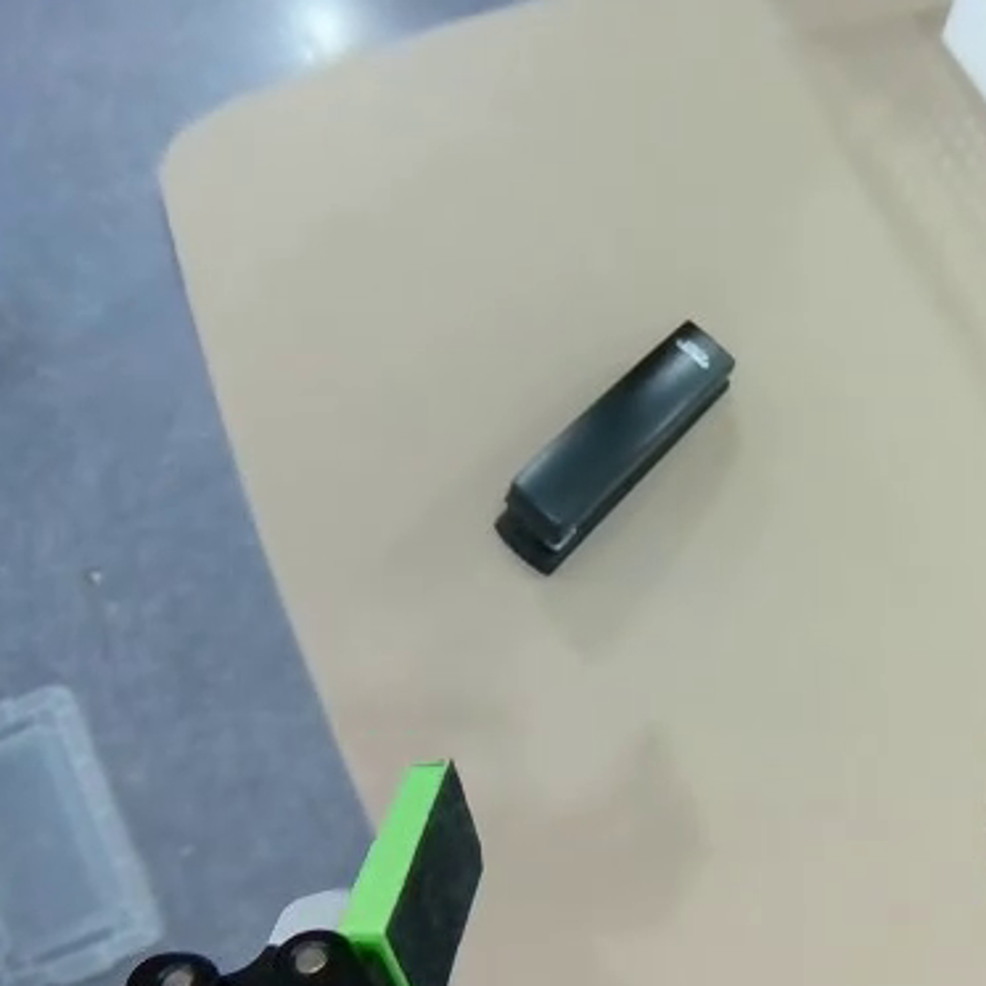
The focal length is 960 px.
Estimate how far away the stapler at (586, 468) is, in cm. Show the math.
Real size ≈ 12.1 cm
Opposite edges: (511, 548), (713, 336)
Apparent size = √((713 − 511)² + (548 − 336)²) = 293 px
Distance from the camera = focal length × real size / apparent size = 960 × 12.1 / 293 = 39.6 cm
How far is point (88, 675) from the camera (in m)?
1.214
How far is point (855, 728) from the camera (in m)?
0.400
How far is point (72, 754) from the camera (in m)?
1.180
